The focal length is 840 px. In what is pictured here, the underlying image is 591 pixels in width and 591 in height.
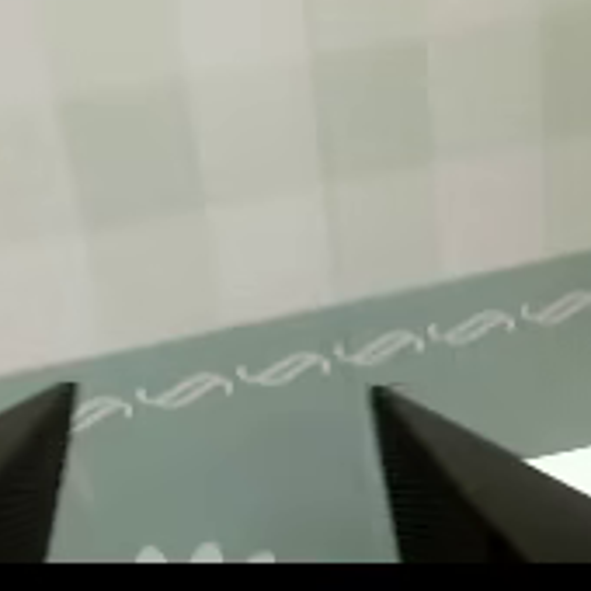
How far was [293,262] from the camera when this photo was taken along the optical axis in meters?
0.278

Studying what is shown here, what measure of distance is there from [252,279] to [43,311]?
68mm

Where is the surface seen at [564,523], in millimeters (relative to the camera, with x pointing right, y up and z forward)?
(26, -22, 83)

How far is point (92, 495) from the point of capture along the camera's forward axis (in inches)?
11.14

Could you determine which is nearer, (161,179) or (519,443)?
(161,179)

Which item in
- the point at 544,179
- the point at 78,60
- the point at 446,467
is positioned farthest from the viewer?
the point at 544,179

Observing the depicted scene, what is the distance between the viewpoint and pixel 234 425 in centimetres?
29.0

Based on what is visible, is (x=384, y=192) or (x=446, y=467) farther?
(x=384, y=192)

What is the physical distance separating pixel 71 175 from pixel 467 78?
130mm

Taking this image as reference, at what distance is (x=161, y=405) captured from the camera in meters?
0.281

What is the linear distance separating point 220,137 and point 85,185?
45 millimetres

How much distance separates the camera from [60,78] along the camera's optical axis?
24.1 centimetres

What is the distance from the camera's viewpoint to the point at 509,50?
274 mm

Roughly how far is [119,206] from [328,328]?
83 millimetres

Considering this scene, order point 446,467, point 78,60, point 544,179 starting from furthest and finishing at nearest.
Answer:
point 544,179 > point 78,60 > point 446,467

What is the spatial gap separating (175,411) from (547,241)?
0.143 meters

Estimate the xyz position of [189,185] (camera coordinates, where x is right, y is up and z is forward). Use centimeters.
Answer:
(-3.3, 3.4, 26.1)

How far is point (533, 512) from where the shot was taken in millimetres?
85

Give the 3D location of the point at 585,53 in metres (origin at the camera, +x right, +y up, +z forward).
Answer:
(0.095, 0.080, 0.282)

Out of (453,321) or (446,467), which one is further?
(453,321)

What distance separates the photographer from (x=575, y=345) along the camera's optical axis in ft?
1.039

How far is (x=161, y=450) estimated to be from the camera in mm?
285

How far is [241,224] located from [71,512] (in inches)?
4.53
